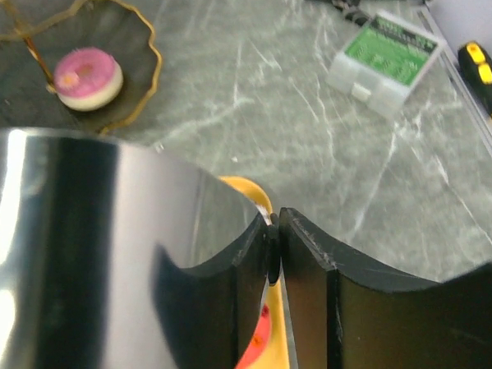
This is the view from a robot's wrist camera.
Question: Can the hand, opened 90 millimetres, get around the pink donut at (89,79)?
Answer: yep

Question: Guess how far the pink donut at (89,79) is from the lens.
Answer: roughly 35.5 centimetres

